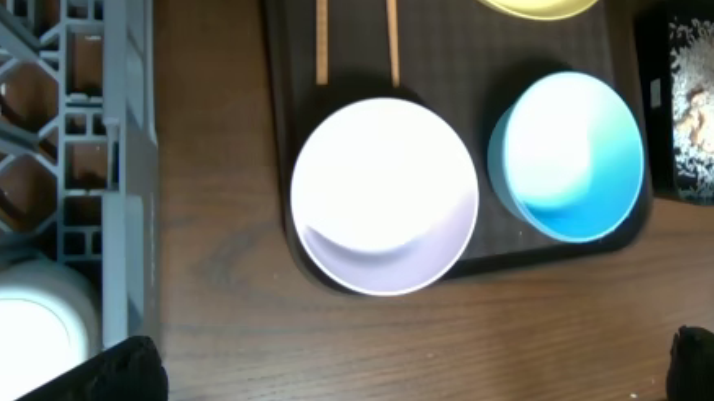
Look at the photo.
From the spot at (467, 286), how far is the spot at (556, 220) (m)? about 0.084 m
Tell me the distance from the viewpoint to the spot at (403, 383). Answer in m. about 0.373 m
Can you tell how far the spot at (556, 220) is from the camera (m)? about 0.388 m
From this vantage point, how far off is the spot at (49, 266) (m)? about 0.283 m
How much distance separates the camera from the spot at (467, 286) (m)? about 0.387 m
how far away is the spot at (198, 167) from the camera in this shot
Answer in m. about 0.343 m
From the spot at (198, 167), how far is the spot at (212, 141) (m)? about 0.019 m
